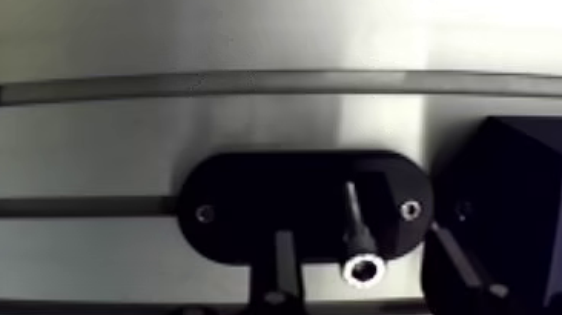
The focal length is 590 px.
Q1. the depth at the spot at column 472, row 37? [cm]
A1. The distance from the camera to the spot at column 472, row 37 is 22.8 cm.

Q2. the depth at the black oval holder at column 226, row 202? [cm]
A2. The distance from the camera to the black oval holder at column 226, row 202 is 22.8 cm.

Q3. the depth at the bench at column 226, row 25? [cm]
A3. The distance from the camera to the bench at column 226, row 25 is 22.4 cm.

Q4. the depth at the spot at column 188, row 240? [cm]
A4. The distance from the camera to the spot at column 188, row 240 is 23.2 cm.

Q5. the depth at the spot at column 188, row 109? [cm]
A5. The distance from the camera to the spot at column 188, row 109 is 23.2 cm.

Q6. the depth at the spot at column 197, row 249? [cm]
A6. The distance from the camera to the spot at column 197, row 249 is 23.3 cm.

